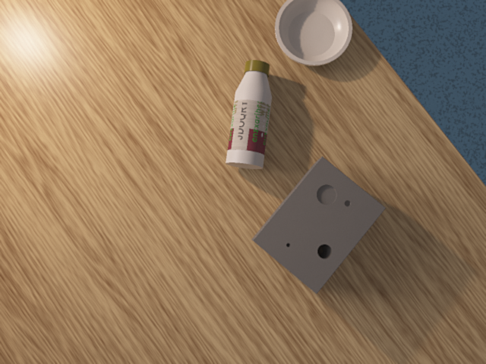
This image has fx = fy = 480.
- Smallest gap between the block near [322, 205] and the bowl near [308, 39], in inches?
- Around 4.6 in
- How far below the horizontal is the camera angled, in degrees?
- Around 84°
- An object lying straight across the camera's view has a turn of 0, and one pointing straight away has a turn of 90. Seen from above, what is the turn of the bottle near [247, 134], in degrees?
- Around 82°
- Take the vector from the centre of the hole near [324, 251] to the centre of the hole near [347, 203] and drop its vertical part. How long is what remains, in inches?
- Around 2.3 in
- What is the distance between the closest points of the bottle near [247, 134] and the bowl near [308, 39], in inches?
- Around 1.0 in
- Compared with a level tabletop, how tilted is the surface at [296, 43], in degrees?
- Around 1°
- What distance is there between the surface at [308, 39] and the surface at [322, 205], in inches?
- Around 8.6 in
